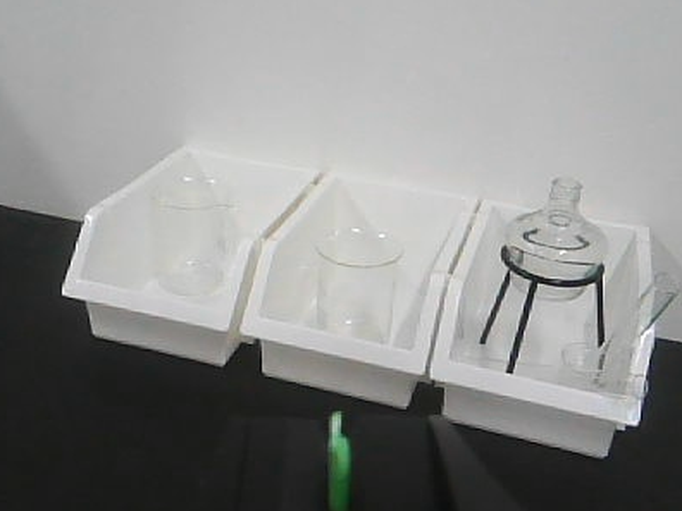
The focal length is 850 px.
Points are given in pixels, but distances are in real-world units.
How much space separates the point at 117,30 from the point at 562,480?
1.977 ft

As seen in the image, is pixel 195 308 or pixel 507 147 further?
pixel 507 147

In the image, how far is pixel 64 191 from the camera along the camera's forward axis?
38.08 inches

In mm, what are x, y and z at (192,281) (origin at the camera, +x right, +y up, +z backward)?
(-150, -26, -853)

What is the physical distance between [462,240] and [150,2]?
389 mm

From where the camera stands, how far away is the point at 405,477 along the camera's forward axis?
0.105 m

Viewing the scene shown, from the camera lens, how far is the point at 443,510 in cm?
9.7

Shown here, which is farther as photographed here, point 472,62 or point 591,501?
point 472,62

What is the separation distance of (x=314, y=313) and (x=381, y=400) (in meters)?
0.100

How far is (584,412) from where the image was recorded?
0.628 m

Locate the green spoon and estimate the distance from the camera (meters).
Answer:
[340,480], 0.102 meters

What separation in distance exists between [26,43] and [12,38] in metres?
0.016

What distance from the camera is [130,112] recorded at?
0.902 metres

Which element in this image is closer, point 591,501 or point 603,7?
point 591,501

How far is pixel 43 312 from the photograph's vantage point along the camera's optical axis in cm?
79.6

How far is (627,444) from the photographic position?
68.5 cm

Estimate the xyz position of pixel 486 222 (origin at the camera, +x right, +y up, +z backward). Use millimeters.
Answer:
(134, 30, -783)

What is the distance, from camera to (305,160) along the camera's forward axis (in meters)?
0.869
